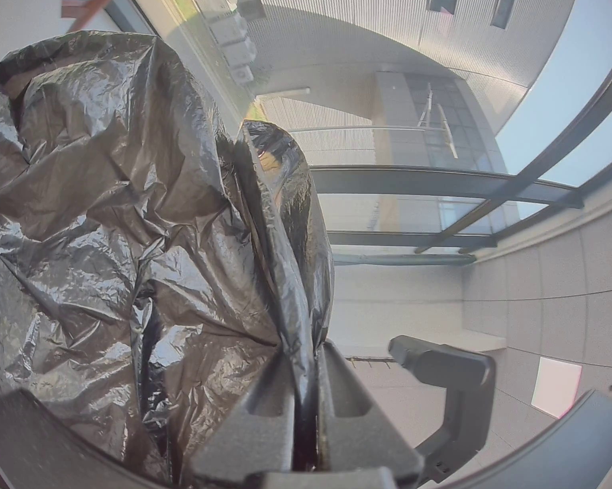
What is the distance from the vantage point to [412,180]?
1181 millimetres

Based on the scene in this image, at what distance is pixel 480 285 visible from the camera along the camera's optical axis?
106.48 inches

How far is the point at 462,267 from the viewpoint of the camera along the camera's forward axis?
3245mm

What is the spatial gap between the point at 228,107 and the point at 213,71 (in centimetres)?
20.9

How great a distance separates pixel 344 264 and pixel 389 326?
131.2 cm

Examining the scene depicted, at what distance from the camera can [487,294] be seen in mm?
2512

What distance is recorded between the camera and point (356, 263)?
337.8cm

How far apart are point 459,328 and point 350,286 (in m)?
2.131

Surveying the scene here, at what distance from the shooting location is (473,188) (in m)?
1.121

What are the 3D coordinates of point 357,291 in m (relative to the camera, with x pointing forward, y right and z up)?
(3.490, 0.893, -0.804)

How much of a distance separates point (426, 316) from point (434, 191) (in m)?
2.868

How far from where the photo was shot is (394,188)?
1214 millimetres

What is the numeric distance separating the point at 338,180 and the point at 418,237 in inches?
72.22

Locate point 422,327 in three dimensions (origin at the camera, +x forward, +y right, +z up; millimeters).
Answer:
(3144, 1985, -1423)

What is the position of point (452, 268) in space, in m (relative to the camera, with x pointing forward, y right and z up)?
(3.279, 2.624, -0.456)

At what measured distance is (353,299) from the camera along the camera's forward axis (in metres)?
3.472

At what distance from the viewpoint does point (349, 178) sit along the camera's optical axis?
1250mm
